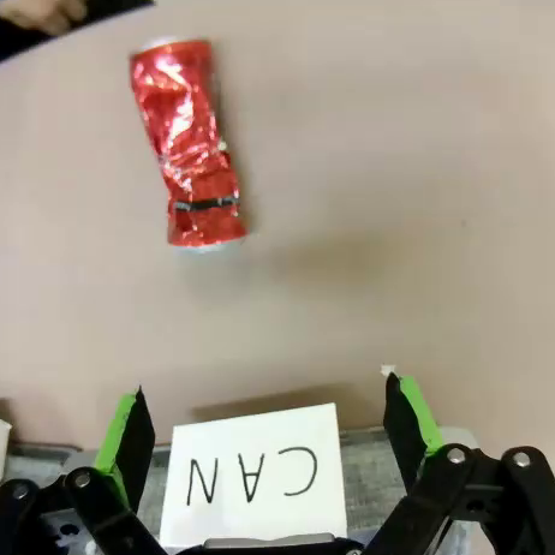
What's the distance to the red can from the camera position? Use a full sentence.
The estimated depth of the red can from the camera is 0.235 m.
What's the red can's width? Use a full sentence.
The red can measures 0.039 m across.
